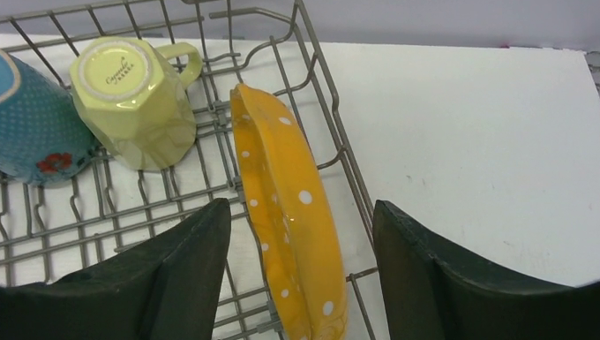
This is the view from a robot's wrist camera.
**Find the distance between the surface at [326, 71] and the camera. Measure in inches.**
12.7 inches

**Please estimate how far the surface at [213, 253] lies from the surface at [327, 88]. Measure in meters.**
0.328 meters

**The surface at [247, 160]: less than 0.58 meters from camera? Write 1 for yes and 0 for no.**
1

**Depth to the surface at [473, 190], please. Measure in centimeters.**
40.5 centimeters

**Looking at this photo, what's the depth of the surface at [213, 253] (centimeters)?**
12.2 centimeters

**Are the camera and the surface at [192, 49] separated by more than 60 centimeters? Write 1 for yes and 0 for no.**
0

